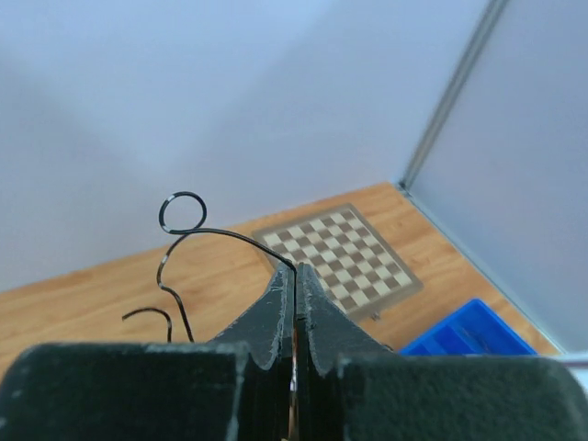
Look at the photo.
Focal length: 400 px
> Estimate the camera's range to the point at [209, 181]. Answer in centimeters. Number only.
80.0
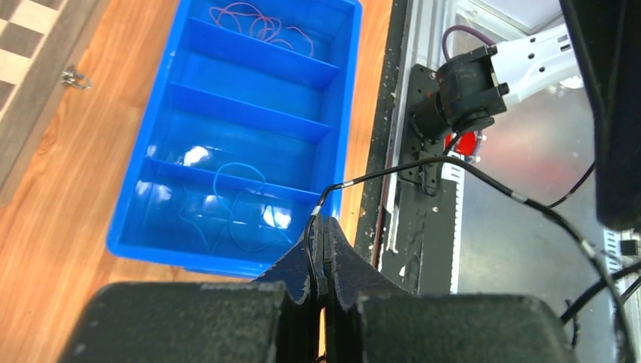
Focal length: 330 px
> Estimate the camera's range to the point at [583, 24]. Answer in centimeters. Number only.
8.0
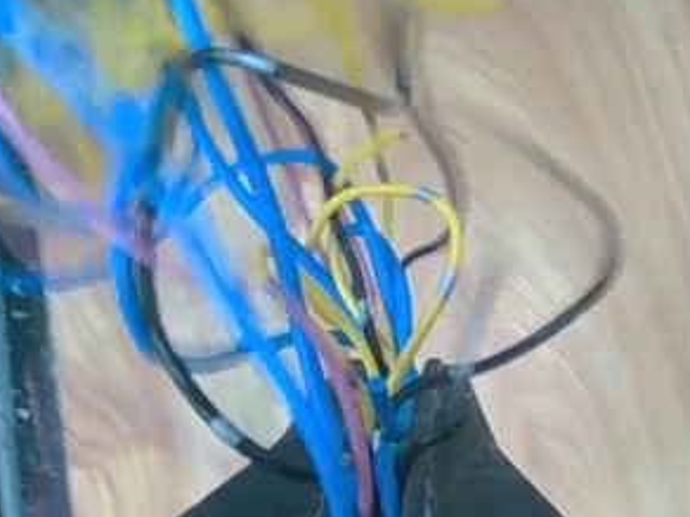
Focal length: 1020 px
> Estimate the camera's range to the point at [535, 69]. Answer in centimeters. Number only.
32.4
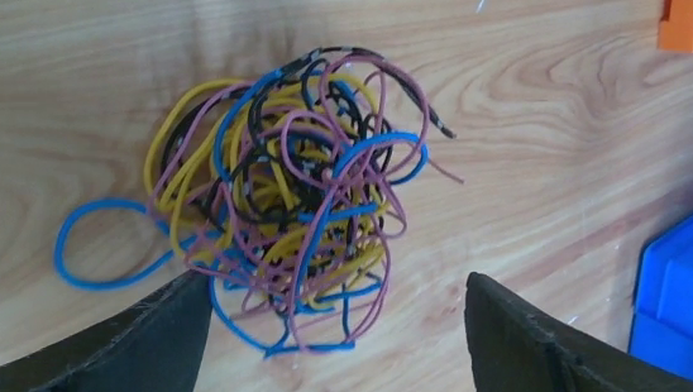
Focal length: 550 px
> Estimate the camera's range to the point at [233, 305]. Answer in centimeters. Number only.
19.2
